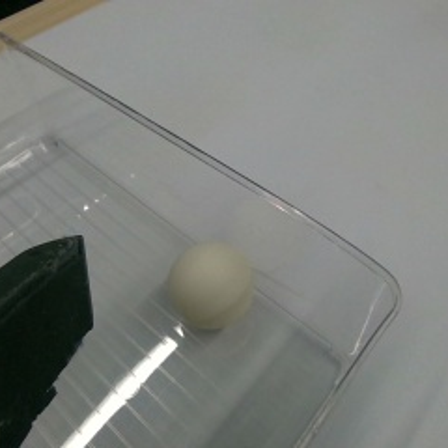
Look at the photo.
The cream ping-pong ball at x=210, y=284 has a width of 4 cm.
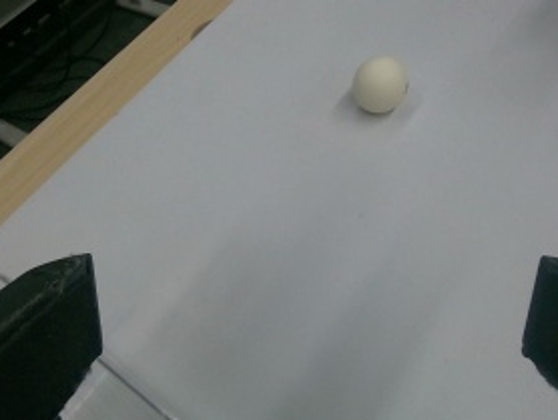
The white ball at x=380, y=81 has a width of 4 cm.
